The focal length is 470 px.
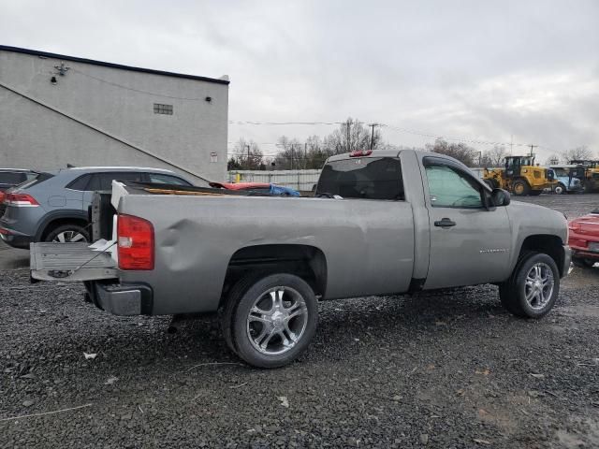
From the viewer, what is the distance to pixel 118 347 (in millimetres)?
4207

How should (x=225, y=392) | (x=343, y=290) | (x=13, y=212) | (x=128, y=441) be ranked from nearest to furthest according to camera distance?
(x=128, y=441) < (x=225, y=392) < (x=343, y=290) < (x=13, y=212)

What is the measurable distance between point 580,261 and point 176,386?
8.33 metres

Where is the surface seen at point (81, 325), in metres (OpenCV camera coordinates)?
(-2.19, 1.02, 4.75)

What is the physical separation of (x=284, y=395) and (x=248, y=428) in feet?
1.71

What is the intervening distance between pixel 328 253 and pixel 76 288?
4.10 metres

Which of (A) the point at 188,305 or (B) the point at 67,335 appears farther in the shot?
(B) the point at 67,335

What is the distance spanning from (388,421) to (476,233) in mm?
2509

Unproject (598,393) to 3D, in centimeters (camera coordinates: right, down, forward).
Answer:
(223, 126, 351)

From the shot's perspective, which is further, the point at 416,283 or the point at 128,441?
the point at 416,283

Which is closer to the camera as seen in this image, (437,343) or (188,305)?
(188,305)

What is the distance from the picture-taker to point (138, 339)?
14.6 ft

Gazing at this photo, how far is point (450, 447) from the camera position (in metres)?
2.76

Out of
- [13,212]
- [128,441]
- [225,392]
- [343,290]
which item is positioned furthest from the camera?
[13,212]

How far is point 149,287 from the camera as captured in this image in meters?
3.27

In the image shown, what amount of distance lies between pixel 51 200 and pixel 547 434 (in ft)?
24.2

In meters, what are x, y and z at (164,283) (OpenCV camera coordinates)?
(-0.95, 0.42, 3.31)

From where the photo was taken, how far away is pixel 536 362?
13.4ft

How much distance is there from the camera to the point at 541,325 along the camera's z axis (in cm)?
518

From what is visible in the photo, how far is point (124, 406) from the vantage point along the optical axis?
314 centimetres

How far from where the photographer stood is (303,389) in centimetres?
348

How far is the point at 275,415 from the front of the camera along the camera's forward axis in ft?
10.1

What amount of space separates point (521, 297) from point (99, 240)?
441 centimetres
